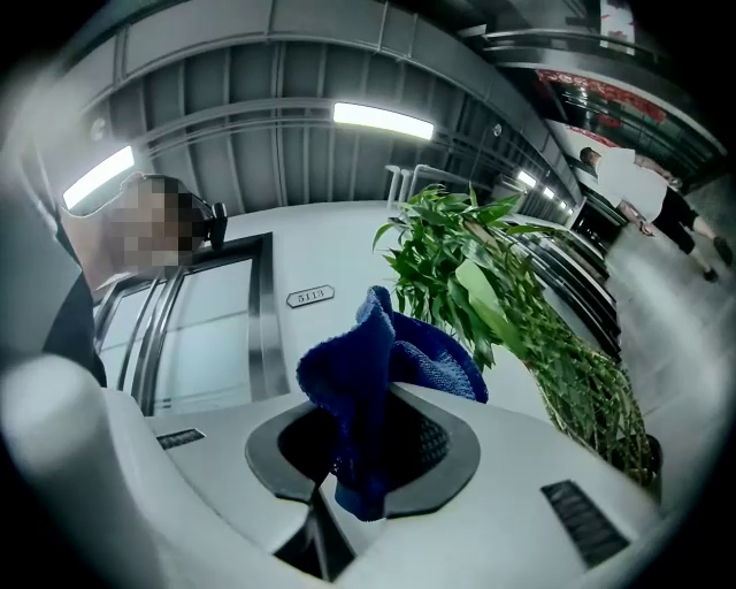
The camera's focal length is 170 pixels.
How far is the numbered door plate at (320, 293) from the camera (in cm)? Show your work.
Actual span ≈ 26.6 cm
Edges: (286, 302), (333, 290)
Apparent span = √((333 − 286)² + (302 − 290)²) = 49 px
Depth = focal length × actual span / apparent span = 170 × 26.6 / 49 = 92.3 cm
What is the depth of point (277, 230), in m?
1.43
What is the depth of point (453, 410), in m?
0.07
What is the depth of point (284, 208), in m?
1.80
